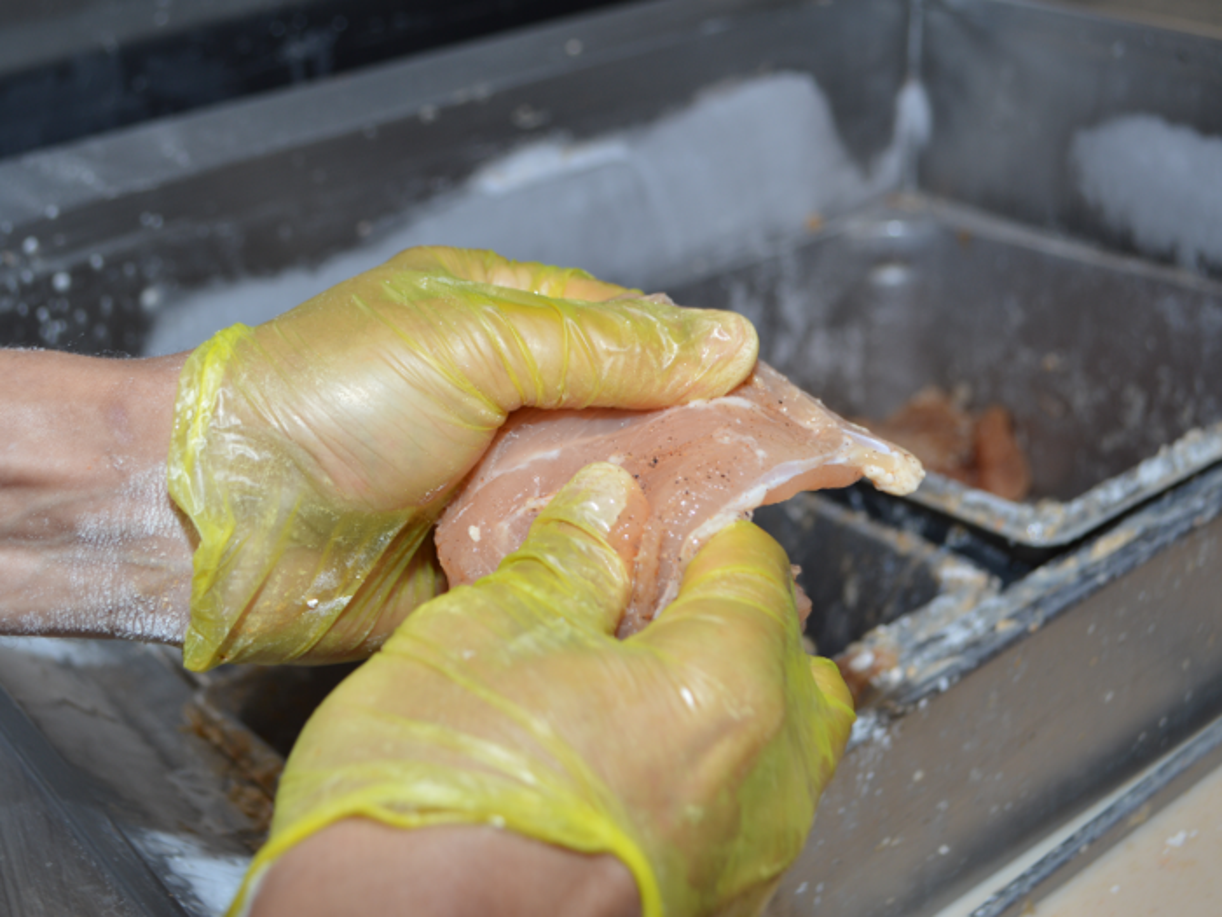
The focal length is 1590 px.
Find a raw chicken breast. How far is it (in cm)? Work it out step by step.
Pixel: (671, 475)
Edge pixels: (444, 514), (905, 451)
Span in pixels = √((905 - 444)² + (514 - 451)²) = 465 px
Actual span ≈ 13.6 cm
Depth = focal length · actual span / span in pixels = 1590 · 13.6 / 465 = 46.5 cm
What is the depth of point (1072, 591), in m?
0.54
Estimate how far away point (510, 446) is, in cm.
48.5
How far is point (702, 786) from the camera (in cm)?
37.0
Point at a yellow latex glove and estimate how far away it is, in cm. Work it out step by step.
Pixel: (395, 432)
Edge pixels: (196, 552), (735, 317)
Span in pixels = √((735 - 196)² + (552 - 317)²) = 588 px
Actual span ≈ 16.8 cm
Depth = focal length · actual span / span in pixels = 1590 · 16.8 / 588 = 45.4 cm
